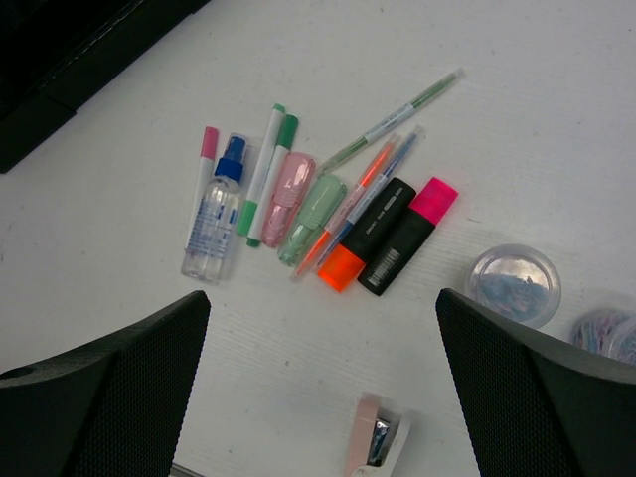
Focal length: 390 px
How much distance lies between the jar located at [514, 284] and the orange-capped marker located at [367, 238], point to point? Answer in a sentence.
distance from the jar located at [514, 284] to the orange-capped marker located at [367, 238] is roughly 11.3 cm
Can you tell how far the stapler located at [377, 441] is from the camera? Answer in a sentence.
The camera is separated from the stapler located at [377, 441] by 29.0 cm.
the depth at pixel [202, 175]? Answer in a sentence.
From the lens, pixel [202, 175] is about 35.7 cm away.
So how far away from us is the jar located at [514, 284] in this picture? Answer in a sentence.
The depth of the jar located at [514, 284] is 26.1 cm.
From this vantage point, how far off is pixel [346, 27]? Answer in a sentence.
The z-distance from the camera to pixel [346, 27] is 35.9 cm.
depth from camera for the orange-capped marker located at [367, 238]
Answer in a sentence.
Looking through the camera, the orange-capped marker located at [367, 238] is about 31.6 cm away.
